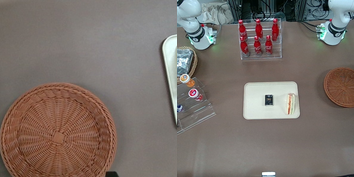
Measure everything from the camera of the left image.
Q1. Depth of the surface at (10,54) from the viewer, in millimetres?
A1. ~602 mm

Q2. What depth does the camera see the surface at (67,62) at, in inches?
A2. ~24 in

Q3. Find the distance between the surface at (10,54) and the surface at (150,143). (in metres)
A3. ~0.45 m

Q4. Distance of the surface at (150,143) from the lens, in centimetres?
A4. ~64 cm

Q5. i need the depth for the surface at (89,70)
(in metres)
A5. ~0.62 m

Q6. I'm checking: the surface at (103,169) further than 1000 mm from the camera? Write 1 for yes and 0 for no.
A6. 0

